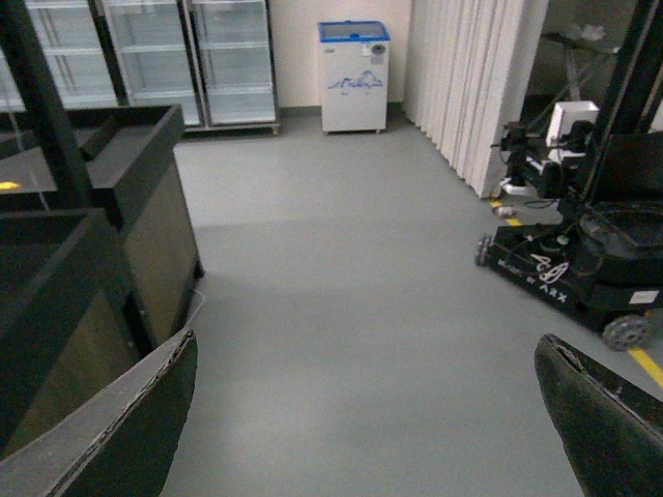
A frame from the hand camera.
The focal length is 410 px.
Camera-to-surface at (x=170, y=463) range? Roughly is fine. Answer: 3 in.
Is the separation between the surface at (x=173, y=348) and the camera under 7.8 in? Return a boolean. Answer: True
Depth of the surface at (x=575, y=406) from the viewer? Roughly is fine. Answer: 3 in.
Let me check the distance from the surface at (x=173, y=348) to the surface at (x=105, y=437). Roughly is fine. Answer: 1 in.
Quick sanity check: the surface at (x=104, y=431) more than 5 in out from the camera? Return a boolean. Answer: False
How far does the surface at (x=576, y=359) lie from the point of view of this shot? Roughly is fine. Answer: 3 in.
Estimate the distance that separates the surface at (x=575, y=406) and the surface at (x=170, y=463). Roughly is fine. Answer: 3 in.
